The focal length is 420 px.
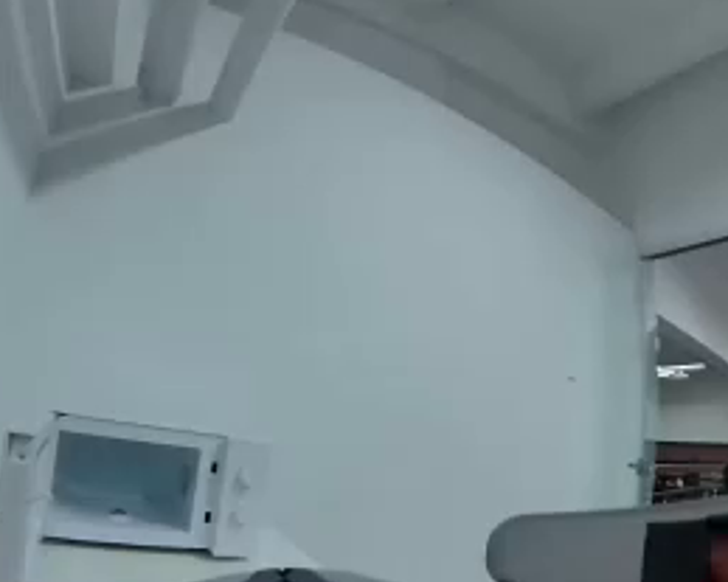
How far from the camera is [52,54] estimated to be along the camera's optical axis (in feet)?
2.772

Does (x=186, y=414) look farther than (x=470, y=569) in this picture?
No

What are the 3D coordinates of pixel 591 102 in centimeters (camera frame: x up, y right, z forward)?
(122.9, 146.5, 259.5)

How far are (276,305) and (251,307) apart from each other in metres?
0.079

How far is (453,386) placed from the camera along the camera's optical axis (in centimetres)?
149.6

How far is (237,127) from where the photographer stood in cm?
129.3

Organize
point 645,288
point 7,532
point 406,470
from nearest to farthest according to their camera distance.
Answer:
point 7,532
point 406,470
point 645,288

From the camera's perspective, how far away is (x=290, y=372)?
1.194m

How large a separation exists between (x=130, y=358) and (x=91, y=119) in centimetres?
71.7

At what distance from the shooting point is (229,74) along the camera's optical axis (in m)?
1.133

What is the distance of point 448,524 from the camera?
137.1 cm

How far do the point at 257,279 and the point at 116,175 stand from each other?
501mm

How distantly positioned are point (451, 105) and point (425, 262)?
32.94 inches

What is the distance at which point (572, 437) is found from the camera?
1.793 m

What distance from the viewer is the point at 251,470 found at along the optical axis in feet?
2.464

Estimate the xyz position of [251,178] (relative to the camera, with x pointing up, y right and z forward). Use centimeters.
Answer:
(35.3, -33.6, 127.4)

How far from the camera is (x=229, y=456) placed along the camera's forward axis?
74.1 cm

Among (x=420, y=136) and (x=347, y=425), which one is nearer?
(x=347, y=425)

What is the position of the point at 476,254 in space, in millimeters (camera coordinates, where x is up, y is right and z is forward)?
(148, 442, 1694)

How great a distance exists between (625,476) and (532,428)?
893 millimetres

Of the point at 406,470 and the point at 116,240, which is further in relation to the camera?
the point at 406,470

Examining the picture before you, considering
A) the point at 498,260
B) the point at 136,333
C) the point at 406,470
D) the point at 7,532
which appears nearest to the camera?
the point at 7,532

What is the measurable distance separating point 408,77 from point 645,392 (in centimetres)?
205.9
